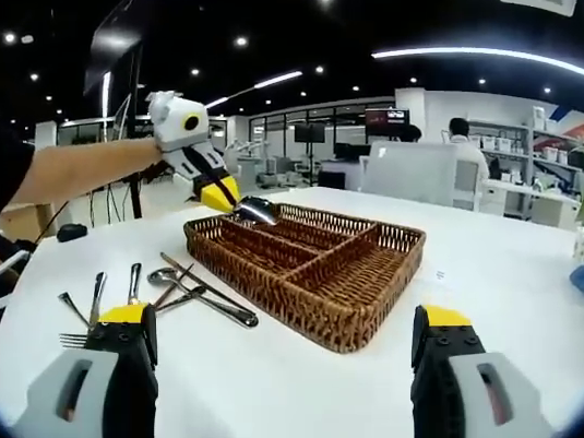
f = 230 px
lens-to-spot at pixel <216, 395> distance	13.4cm
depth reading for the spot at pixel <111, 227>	49.4cm
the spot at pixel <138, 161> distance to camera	28.5cm
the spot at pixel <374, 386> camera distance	14.3cm
